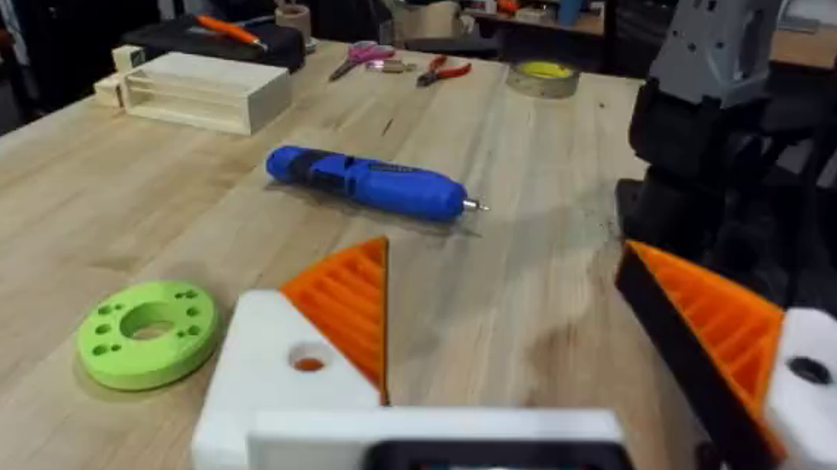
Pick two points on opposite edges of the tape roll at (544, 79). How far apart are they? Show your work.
True size ≈ 10.3 cm
Edge pixels: (507, 79), (578, 79)
Apparent size = 578 - 507 = 71 px
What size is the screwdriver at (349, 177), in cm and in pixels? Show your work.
True size ≈ 22.8 cm
Edge pixels: (267, 159), (489, 208)
Apparent size = sqrt((489 - 267)^2 + (208 - 159)^2) = 227 px
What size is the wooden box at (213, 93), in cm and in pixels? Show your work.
True size ≈ 21.1 cm
Edge pixels: (122, 81), (288, 104)
Apparent size = sqrt((288 - 122)^2 + (104 - 81)^2) = 168 px
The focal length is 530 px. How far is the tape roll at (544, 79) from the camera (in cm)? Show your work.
Distance = focal length * true size / apparent size = 530 * 10.3 / 71 = 76.9 cm
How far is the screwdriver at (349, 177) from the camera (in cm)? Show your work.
Distance = focal length * true size / apparent size = 530 * 22.8 / 227 = 53.2 cm
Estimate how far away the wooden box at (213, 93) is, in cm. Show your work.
Distance = focal length * true size / apparent size = 530 * 21.1 / 168 = 66.6 cm
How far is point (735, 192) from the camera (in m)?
0.424
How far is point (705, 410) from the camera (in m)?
0.172
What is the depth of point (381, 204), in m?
0.504
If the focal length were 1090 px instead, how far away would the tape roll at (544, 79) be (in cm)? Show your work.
Distance = focal length * true size / apparent size = 1090 * 10.3 / 71 = 158.1 cm
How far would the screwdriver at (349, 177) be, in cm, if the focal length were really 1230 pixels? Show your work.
Distance = focal length * true size / apparent size = 1230 * 22.8 / 227 = 123.5 cm
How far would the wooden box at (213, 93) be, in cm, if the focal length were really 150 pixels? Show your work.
Distance = focal length * true size / apparent size = 150 * 21.1 / 168 = 18.8 cm
